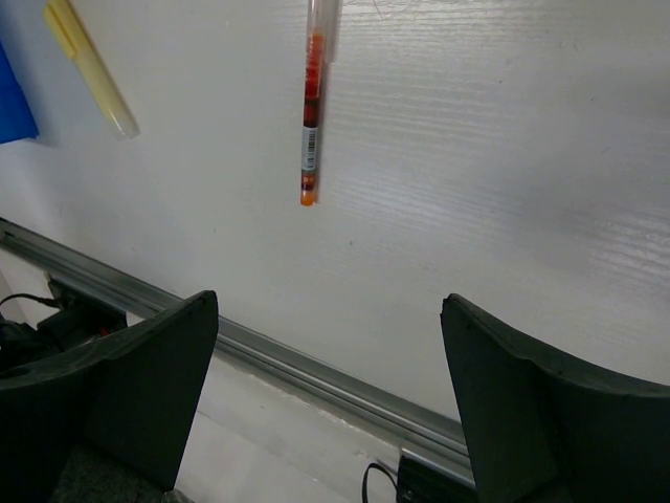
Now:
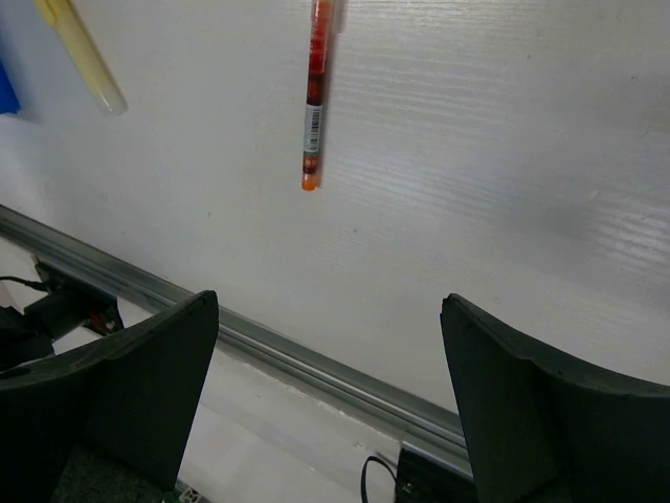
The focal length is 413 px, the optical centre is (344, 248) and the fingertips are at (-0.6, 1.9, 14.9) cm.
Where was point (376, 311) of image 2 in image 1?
[374, 320]
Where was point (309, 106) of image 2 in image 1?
[305, 128]
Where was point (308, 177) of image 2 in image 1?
[306, 193]
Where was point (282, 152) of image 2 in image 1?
[281, 170]
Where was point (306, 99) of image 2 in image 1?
[302, 121]
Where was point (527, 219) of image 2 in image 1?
[509, 228]
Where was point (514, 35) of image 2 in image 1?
[487, 62]
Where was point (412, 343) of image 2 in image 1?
[410, 350]
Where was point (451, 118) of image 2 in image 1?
[435, 137]
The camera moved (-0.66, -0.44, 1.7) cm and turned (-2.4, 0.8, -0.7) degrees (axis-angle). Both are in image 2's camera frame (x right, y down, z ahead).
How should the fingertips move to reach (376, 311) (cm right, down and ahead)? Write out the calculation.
Same point in image 1: (374, 320)
Lens distortion: small
With the camera's turn undone = (374, 320) rotated by (2.4, -0.8, 0.7) degrees = (367, 303)
Disparity in x = 367 - 376 = -9 px, too small to triangulate
Depth by eye ≈ 30.9 cm
Right of the camera = (x - centre x) · depth / focal length = (376 - 344) · 30.9 / 413 = 2.4 cm
Down from the camera = (y - centre y) · depth / focal length = (311 - 248) · 30.9 / 413 = 4.7 cm
Offset = (right, down, depth) - fingertips = (2.4, 4.7, 30.9) - (-0.6, 1.9, 14.9) = (3.0, 2.8, 16.0) cm
Between the fingers? no
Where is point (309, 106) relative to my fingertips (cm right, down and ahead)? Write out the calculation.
Same point in image 1: (305, 128)
Lens distortion: small
With the camera's turn undone = (305, 128) rotated by (2.4, -0.8, 0.7) degrees = (300, 108)
Disparity in x = 300 - 309 = -9 px, too small to triangulate
Depth by eye ≈ 24.1 cm
Right of the camera = (x - centre x) · depth / focal length = (309 - 344) · 24.1 / 413 = -2.0 cm
Down from the camera = (y - centre y) · depth / focal length = (106 - 248) · 24.1 / 413 = -8.3 cm
Offset = (right, down, depth) - fingertips = (-2.0, -8.3, 24.1) - (-0.6, 1.9, 14.9) = (-1.4, -10.2, 9.2) cm
Between the fingers? no
